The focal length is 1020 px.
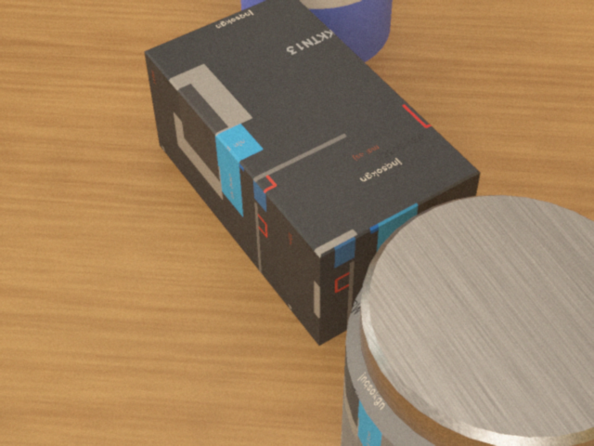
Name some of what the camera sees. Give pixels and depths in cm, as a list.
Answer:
- box (299, 151): 38.9 cm

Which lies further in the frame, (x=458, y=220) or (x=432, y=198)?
(x=432, y=198)

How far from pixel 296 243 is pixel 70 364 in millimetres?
103

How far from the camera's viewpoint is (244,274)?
1.391 ft

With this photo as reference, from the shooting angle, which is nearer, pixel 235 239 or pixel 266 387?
pixel 266 387

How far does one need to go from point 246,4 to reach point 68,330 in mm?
186

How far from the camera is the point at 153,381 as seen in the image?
39.2 centimetres

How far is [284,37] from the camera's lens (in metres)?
0.43

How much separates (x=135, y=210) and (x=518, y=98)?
7.45 inches

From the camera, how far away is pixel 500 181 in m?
0.46

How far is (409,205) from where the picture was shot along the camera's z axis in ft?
1.22

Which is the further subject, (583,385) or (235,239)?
(235,239)

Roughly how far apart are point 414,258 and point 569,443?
0.06 meters

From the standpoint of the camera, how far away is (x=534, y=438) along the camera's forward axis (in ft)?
0.79

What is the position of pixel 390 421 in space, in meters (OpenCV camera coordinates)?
(0.024, 0.051, 0.261)

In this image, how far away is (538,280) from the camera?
26.8 centimetres

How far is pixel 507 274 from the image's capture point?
0.27m

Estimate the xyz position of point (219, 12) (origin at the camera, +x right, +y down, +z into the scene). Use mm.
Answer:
(-40, -109, 533)
